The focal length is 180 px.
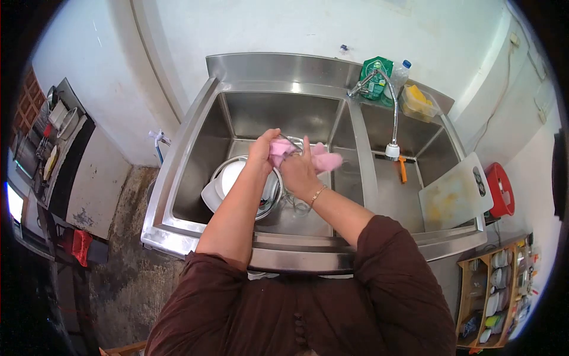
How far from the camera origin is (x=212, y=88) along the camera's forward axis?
0.627 meters

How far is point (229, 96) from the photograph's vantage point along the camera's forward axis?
0.799m

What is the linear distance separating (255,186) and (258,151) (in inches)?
3.07

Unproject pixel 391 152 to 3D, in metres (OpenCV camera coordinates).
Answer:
(0.325, -0.069, 0.505)

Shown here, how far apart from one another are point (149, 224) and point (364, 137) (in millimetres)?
673

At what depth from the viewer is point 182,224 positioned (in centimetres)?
40.2

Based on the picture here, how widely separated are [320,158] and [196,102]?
487 mm

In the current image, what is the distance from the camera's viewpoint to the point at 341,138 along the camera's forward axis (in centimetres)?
84.1

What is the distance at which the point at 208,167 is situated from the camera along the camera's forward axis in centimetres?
67.7

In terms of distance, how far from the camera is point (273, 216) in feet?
2.417

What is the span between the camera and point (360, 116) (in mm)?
582

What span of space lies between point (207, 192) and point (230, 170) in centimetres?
11.3

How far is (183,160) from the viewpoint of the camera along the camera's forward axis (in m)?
0.472

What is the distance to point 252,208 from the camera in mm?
357

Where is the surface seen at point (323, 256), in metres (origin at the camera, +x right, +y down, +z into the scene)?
(0.146, 0.335, 0.688)

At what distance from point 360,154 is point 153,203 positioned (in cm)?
60.1

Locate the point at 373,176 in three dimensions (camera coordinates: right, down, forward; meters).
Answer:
(0.236, 0.007, 0.468)
